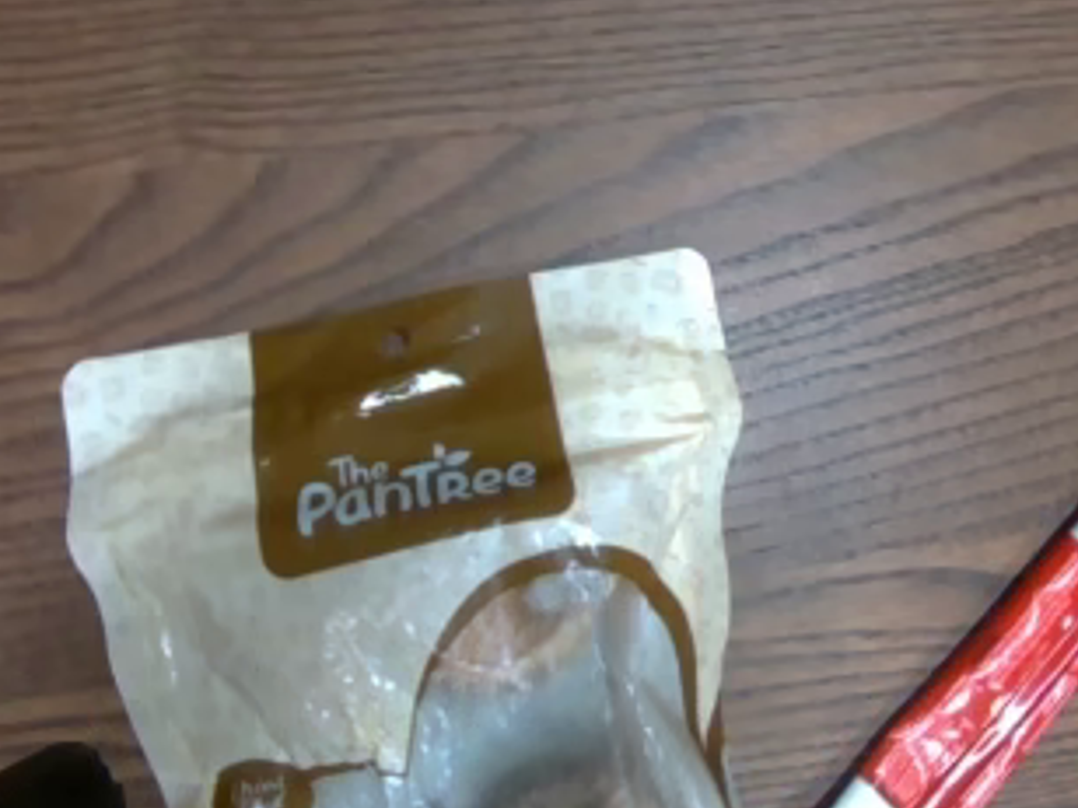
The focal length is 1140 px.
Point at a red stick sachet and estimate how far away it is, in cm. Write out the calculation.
Position in the image: (939, 760)
Endpoints: (960, 645), (1048, 721)
Size in pixels = √((1048 - 960)² + (721 - 645)²) = 116 px
Real size ≈ 3.0 cm
Distance from the camera = focal length · real size / size in pixels = 1140 · 3.0 / 116 = 29.5 cm
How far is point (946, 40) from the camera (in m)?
0.31
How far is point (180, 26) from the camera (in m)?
0.28
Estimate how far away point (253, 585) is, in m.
0.25
